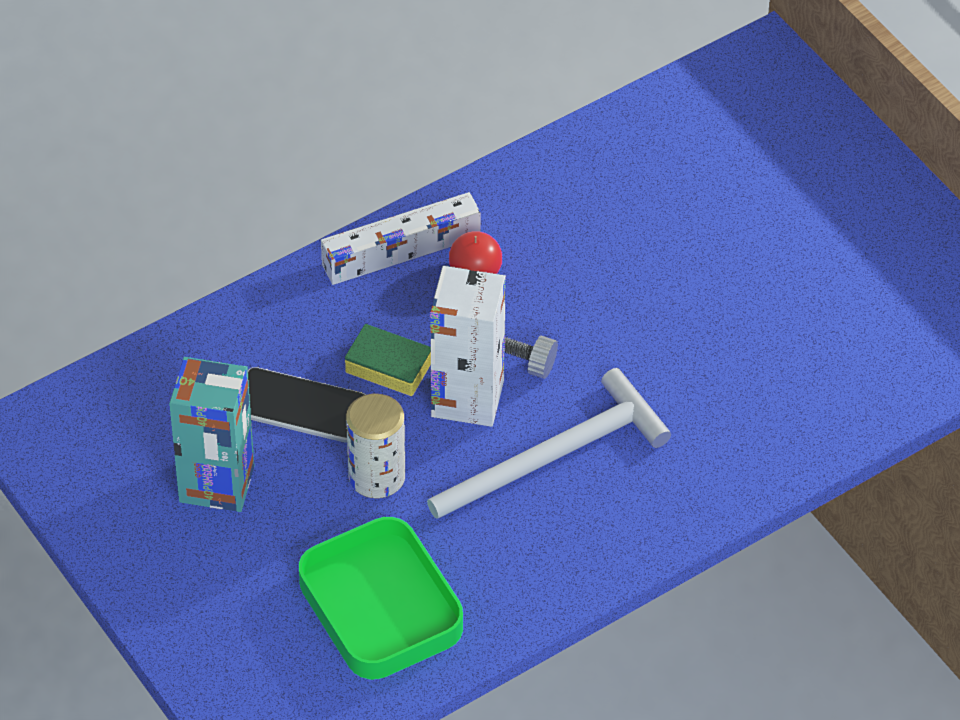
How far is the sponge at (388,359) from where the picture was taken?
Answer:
4.44 meters
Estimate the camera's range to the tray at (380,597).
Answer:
4.27 meters
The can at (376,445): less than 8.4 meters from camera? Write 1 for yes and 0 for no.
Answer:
1
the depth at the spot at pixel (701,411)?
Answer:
4.44 meters
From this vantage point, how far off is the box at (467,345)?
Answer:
4.31 meters
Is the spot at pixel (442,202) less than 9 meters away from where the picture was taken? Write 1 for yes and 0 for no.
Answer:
1
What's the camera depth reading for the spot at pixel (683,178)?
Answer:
4.66 meters
